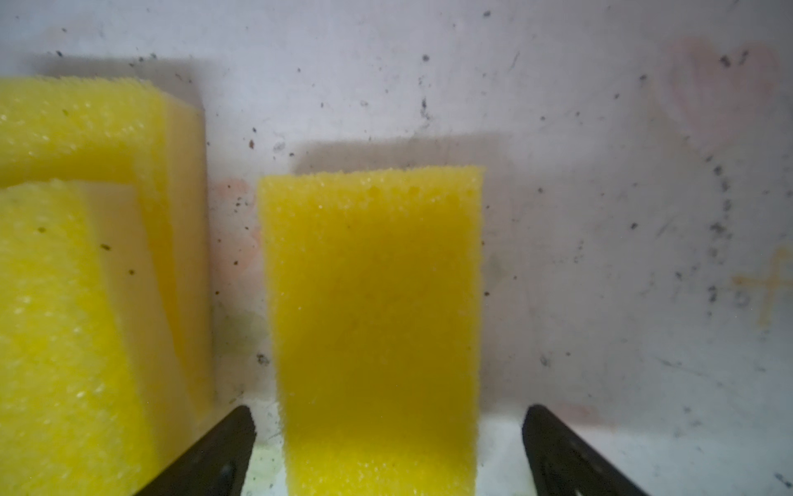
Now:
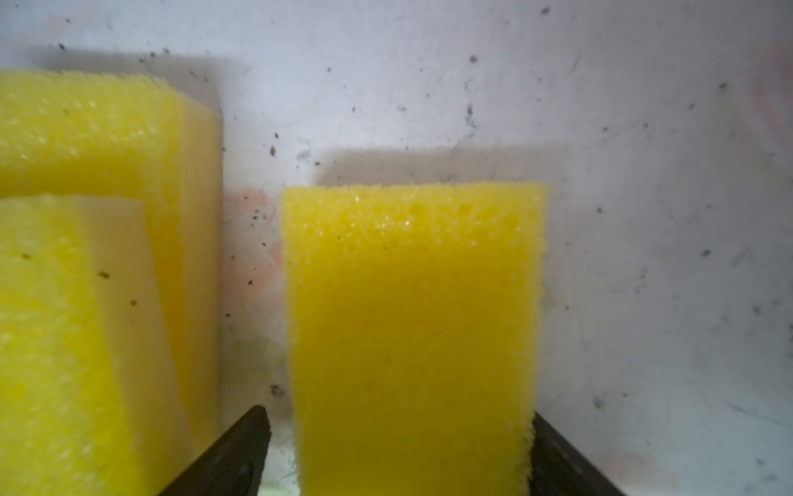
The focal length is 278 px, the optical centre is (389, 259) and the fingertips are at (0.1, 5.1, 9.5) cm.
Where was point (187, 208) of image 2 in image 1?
[174, 194]
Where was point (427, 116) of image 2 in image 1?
[387, 110]
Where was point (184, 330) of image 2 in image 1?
[177, 301]
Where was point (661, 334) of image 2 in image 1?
[597, 299]
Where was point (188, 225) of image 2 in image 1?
[176, 208]
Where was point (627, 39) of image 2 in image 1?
[559, 38]
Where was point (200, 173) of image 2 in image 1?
[185, 163]
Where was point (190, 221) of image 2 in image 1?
[178, 205]
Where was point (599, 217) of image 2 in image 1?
[540, 196]
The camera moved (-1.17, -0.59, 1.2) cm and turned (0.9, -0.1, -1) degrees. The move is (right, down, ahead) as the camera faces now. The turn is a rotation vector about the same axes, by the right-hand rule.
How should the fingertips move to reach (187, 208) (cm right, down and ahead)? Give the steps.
In image 1: (174, 194)
Lens distortion: small, but non-square pixels can throw off triangulation
Depth by eye ≈ 8.0 cm
Right of the camera = (x - centre x) · depth / focal length = (187 - 389) · 8.0 / 278 = -5.8 cm
Down from the camera = (y - centre y) · depth / focal length = (208 - 259) · 8.0 / 278 = -1.5 cm
Offset = (right, down, depth) - fingertips = (-5.8, -1.5, 8.0) - (0.1, 5.1, 9.5) = (-5.9, -6.6, -1.5) cm
Would closing now pinch that exact spot? no
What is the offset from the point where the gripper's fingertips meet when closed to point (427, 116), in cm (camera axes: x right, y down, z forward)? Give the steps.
In image 1: (387, 110)
Lens distortion: small
Without the rotation = (387, 110) rotated by (-0.9, 0.1, 1) degrees = (390, 116)
Shift in x = 390 - 427 = -37 px
Pixels from centre = 390 - 389 = 1 px
Depth = (focal length · move right - pixels from centre · move ahead) / shift = (278 · (-1.17) - 1 · 1.2) / (-37) = (-325.26 - 1.2) / (-37) = -326.46 / (-37) = 8.8 cm
Right of the camera ≈ 1.2 cm
Down from the camera ≈ -4.2 cm
Offset = (right, down, depth) - fingertips = (1.2, -4.2, 8.8) - (0.1, 5.1, 9.5) = (1.1, -9.3, -0.7) cm
Would closing now pinch that exact spot? no
